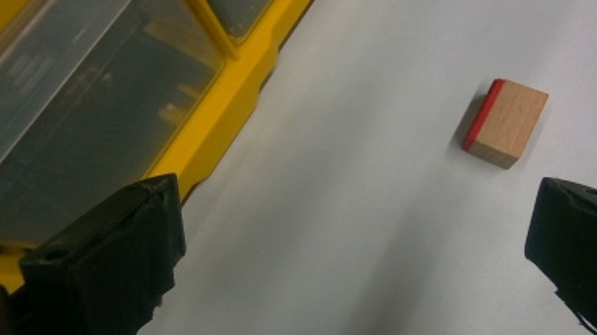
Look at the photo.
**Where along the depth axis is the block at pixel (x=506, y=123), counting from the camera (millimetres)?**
Approx. 157 millimetres

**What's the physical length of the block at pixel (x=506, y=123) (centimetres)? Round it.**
Approx. 4 centimetres

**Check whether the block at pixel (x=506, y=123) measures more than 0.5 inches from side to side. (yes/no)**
Yes

